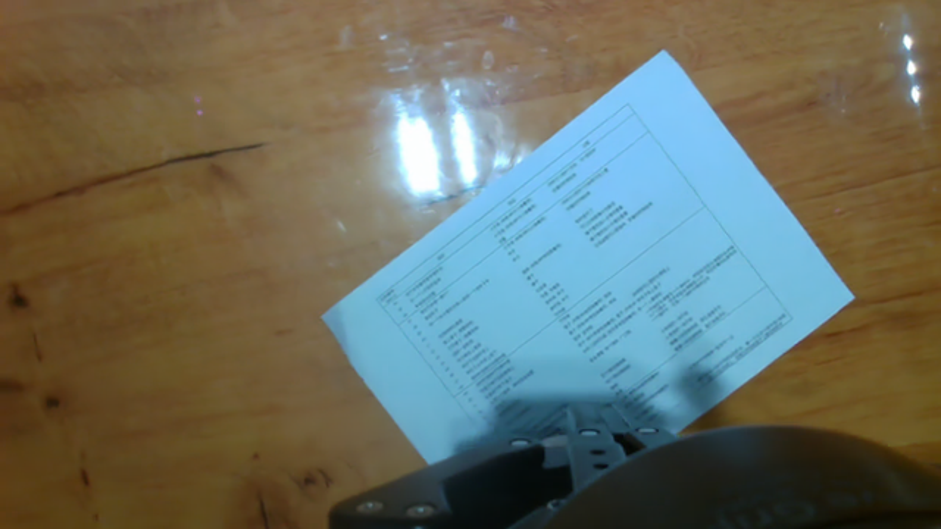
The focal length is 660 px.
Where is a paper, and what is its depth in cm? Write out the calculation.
Pixel: (625, 278)
Edge pixels: (411, 440), (759, 174)
Span in the image = sqrt((759 - 411)^2 + (440 - 174)^2) = 438 px
True span: about 29.7 cm
Distance = focal length * true span / span in the image = 660 * 29.7 / 438 = 44.8 cm
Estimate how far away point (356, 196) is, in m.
0.450
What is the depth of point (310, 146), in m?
0.449
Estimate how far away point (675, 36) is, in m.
0.448
